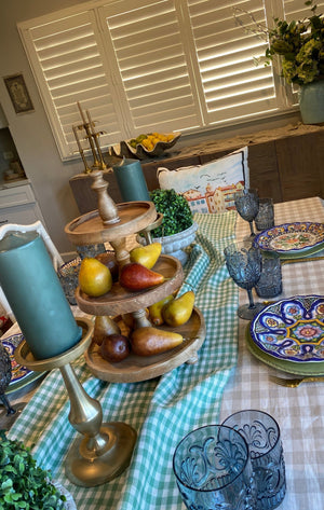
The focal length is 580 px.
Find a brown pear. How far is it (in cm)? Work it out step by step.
Position in the image: (153, 341)
Opposite edges: (131, 342), (183, 339)
Apparent size = sqrt((183 - 131)**2 + (342 - 339)**2) = 52 px
Physical size ~ 10.1 cm
Distance from the camera = focal length * physical size / apparent size = 580 * 10.1 / 52 = 112.7 cm
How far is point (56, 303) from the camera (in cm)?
92.8
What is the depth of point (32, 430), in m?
1.156
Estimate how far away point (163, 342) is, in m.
1.139
